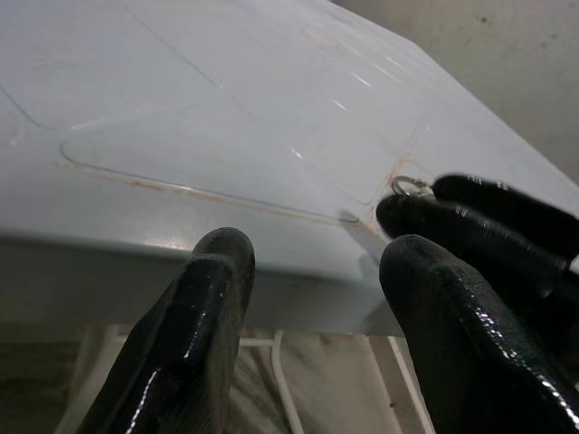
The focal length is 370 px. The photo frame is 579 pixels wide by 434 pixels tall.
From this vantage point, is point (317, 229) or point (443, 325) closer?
point (443, 325)

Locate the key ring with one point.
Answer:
(411, 185)

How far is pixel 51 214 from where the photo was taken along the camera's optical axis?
0.105 m

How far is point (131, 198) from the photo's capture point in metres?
0.123

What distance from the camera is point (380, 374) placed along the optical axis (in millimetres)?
1066

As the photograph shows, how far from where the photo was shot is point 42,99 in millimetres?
138

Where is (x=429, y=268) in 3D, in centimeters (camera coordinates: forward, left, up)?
(7.8, -2.9, -1.0)

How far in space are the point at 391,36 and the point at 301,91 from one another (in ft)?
2.175

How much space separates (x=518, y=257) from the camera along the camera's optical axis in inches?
5.30

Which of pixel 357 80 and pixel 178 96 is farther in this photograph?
pixel 357 80

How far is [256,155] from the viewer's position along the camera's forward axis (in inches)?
6.98

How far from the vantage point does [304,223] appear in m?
0.154

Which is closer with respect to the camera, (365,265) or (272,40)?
(365,265)

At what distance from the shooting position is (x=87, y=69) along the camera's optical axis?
16.7 cm

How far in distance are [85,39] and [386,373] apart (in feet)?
3.542

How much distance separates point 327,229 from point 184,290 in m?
0.098

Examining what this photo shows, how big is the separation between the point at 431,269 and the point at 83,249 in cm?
9.4

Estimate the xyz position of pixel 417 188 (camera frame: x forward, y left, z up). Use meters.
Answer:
(0.230, -0.078, 0.020)
